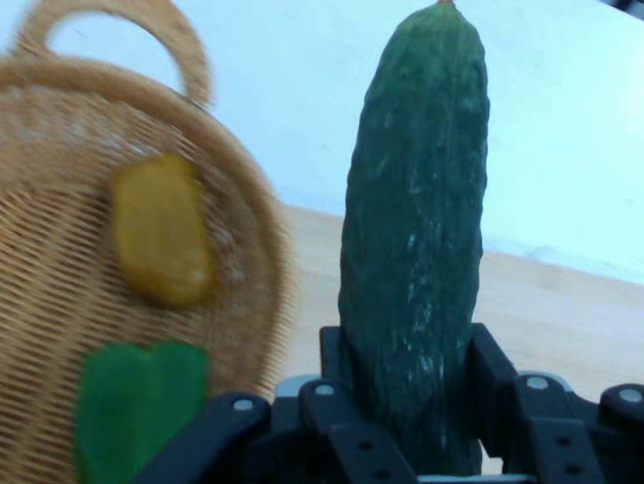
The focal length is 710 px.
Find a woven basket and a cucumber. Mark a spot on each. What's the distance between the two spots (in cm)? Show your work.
Woven basket: at (21, 136), depth: about 42.2 cm
Cucumber: at (415, 189), depth: about 16.3 cm
Offset in the image plane: about 19.6 cm
Depth offset = 42.2 - 16.3 = 25.9 cm
Total distance = sqrt(offset in the image plane^2 + depth offset^2) = sqrt(19.6^2 + 25.9^2) = 32.5 cm
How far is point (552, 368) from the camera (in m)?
0.464
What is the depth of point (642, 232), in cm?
54.0
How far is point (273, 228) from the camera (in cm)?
38.0
